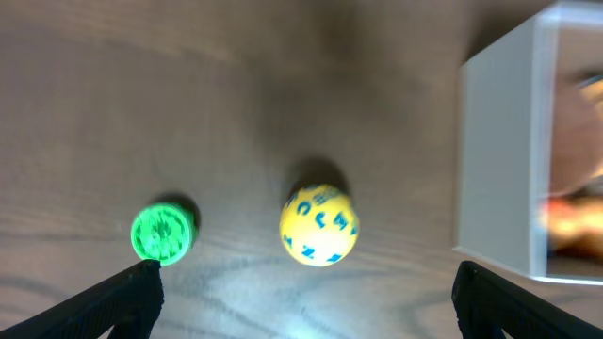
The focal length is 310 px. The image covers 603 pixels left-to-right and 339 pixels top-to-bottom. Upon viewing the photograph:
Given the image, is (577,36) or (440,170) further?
(440,170)

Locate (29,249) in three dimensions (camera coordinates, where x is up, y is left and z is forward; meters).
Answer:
(-0.073, 0.252, 0.278)

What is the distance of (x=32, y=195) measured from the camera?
0.28 metres

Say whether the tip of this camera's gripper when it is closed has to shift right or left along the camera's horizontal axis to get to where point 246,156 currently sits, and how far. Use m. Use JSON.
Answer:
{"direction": "left", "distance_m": 0.054}

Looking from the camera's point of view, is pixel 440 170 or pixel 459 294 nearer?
pixel 459 294

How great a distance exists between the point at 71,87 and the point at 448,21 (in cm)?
37.6

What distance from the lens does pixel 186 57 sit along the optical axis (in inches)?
11.57

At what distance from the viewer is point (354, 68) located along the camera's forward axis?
0.990ft

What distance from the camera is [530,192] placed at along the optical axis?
218 mm

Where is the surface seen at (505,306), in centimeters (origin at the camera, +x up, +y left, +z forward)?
(-3.3, -4.9, 7.3)

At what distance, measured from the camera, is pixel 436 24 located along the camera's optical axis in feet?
1.01

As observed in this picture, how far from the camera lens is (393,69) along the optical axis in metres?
0.30

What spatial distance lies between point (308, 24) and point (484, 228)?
250mm

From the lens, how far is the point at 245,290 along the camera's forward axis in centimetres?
28.7

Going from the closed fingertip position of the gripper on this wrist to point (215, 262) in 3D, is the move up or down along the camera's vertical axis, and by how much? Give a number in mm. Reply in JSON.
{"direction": "down", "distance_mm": 53}

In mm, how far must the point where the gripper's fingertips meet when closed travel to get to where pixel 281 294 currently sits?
212

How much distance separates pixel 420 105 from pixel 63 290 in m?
0.38

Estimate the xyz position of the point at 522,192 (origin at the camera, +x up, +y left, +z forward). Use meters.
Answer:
(-0.017, -0.163, 0.226)

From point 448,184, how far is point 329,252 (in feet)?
0.49

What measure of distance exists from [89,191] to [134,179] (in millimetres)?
43

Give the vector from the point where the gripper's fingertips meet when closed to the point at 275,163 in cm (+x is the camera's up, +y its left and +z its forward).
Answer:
(4.0, 2.6, 19.8)

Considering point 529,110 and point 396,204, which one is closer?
point 529,110

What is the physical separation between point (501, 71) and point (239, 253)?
282 millimetres

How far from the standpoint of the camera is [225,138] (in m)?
0.29

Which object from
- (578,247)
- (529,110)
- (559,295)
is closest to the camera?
(529,110)

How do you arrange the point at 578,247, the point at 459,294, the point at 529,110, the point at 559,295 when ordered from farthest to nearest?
the point at 559,295
the point at 578,247
the point at 529,110
the point at 459,294

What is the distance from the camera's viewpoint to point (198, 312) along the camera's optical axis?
0.931 feet
